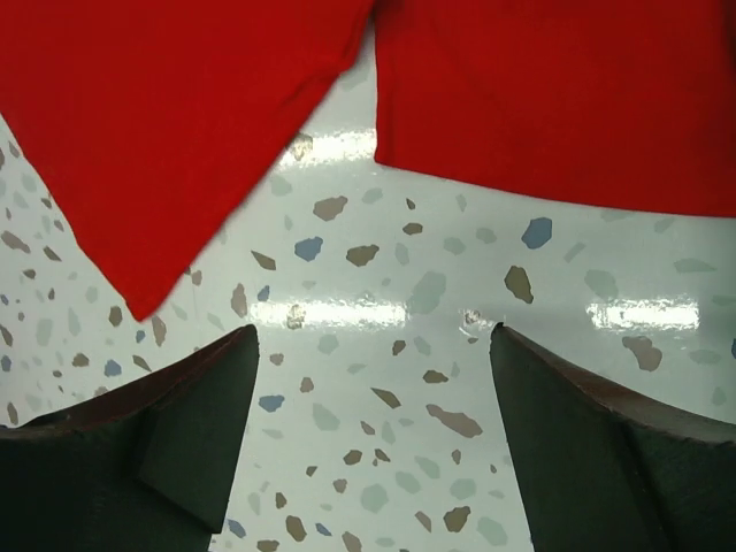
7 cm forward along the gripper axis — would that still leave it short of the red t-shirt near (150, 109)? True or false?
True.
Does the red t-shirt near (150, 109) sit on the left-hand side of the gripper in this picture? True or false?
True.
